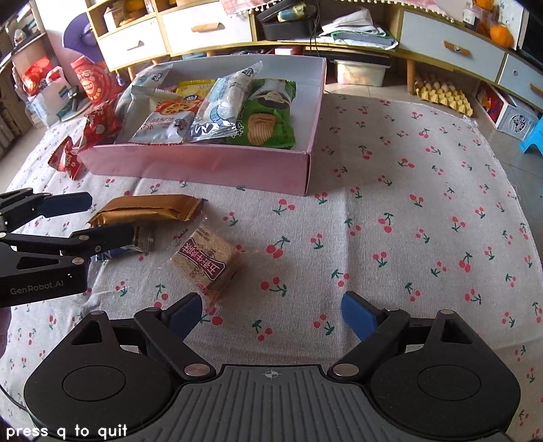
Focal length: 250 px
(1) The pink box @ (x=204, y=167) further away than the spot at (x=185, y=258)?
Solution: yep
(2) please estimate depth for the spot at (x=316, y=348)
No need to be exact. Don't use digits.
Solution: fourteen centimetres
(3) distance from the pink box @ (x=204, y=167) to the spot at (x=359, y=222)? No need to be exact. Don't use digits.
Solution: thirteen centimetres
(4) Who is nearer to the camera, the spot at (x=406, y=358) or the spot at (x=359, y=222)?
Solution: the spot at (x=406, y=358)
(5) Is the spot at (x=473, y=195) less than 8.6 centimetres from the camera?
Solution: nope
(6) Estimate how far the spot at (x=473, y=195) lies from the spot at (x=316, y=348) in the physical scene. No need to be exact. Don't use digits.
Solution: twenty centimetres
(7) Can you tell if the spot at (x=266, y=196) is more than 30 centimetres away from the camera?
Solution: nope
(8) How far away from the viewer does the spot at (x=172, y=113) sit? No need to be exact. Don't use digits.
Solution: nineteen centimetres
